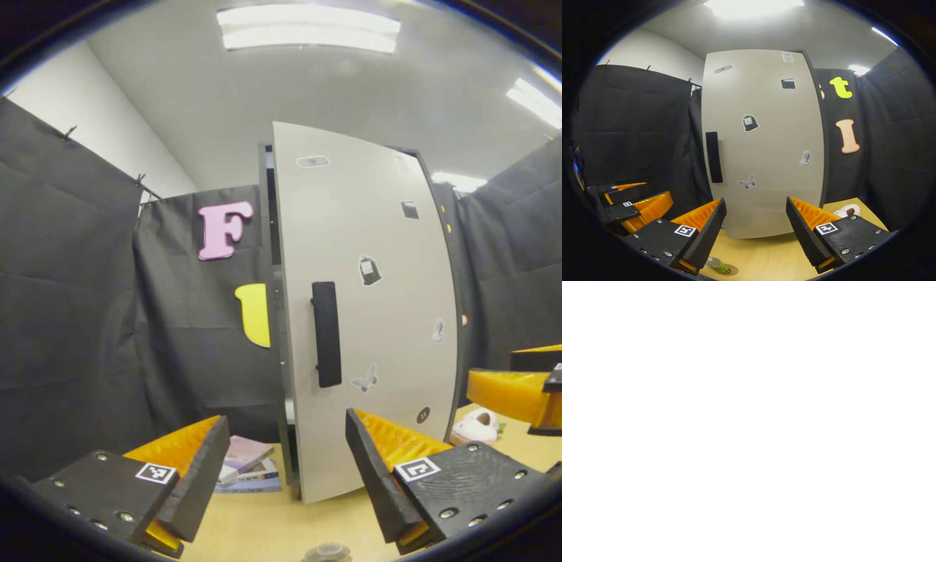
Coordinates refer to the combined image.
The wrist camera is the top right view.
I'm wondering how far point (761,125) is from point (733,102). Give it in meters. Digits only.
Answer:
0.112
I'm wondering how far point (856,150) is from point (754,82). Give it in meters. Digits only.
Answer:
0.950
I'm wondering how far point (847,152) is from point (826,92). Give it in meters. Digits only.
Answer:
0.646
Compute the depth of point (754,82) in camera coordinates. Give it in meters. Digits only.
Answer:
0.346
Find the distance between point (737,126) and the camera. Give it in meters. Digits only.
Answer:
0.348
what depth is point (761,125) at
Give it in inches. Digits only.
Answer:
13.7
